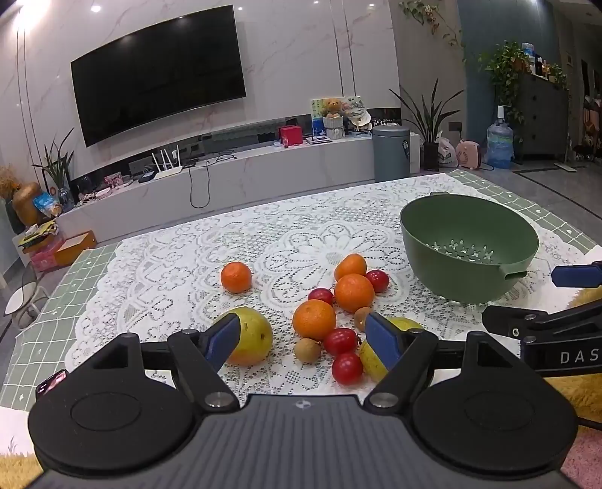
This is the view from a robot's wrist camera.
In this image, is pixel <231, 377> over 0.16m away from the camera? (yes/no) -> Yes
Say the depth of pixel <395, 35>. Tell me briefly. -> About 1.63m from the camera.
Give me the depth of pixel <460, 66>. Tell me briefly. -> Depth: 1.80m.
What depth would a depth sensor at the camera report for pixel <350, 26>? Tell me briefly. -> 1.56m or so.
